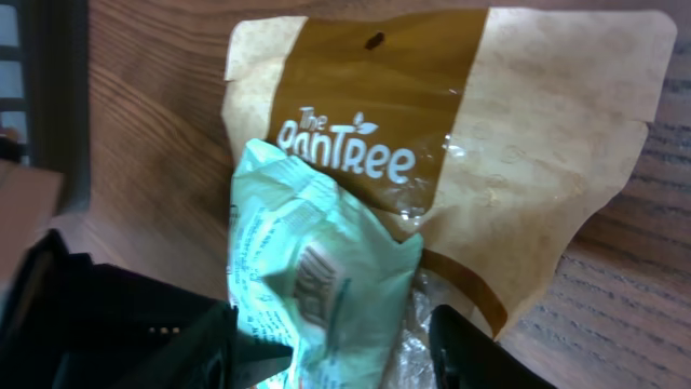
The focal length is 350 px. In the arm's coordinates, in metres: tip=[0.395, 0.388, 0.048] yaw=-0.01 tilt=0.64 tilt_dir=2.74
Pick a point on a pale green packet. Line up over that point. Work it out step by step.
Pale green packet: at (322, 269)
Going straight down, the gripper lands at: (366, 302)
Error right in the image ≈ -0.014 m
Error up in the image ≈ 0.008 m
Image right, in the arm's axes = (cos(yaw), sin(yaw)) = (cos(-0.01), sin(-0.01)) = (1.000, -0.010)
Image up, in the arm's axes = (-sin(yaw), cos(yaw)) = (0.010, 1.000)
Move = error right × image right + error up × image up = -0.014 × (1.000, -0.010) + 0.008 × (0.010, 1.000) = (-0.014, 0.008) m
Target = tip + move = (0.395, 0.388) + (-0.014, 0.008) = (0.381, 0.396) m
Distance to move = √((-0.014)² + 0.008²) = 0.016 m
Lined up before the move (within 0.02 m)? 0.016 < 0.02, so yes
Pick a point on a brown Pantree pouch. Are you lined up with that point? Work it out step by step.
Brown Pantree pouch: at (469, 112)
Going straight down, the gripper lands at: (366, 302)
Error right in the image ≈ 0.020 m
Error up in the image ≈ 0.055 m
Image right, in the arm's axes = (cos(yaw), sin(yaw)) = (cos(-0.01), sin(-0.01)) = (1.000, -0.010)
Image up, in the arm's axes = (-sin(yaw), cos(yaw)) = (0.010, 1.000)
Move = error right × image right + error up × image up = 0.020 × (1.000, -0.010) + 0.055 × (0.010, 1.000) = (0.021, 0.055) m
Target = tip + move = (0.395, 0.388) + (0.021, 0.055) = (0.416, 0.443) m
Distance to move = √(0.021² + 0.055²) = 0.059 m
Lined up (within 0.02 m)? 0.059 ≥ 0.02, so no
